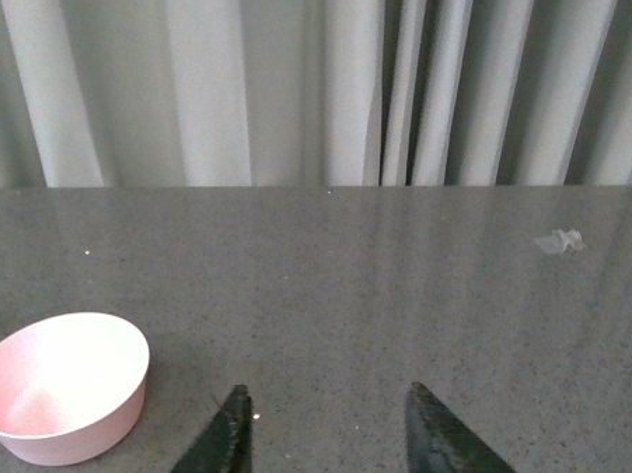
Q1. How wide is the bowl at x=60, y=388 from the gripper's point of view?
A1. 11.8 centimetres

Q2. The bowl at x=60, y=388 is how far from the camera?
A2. 41.7 centimetres

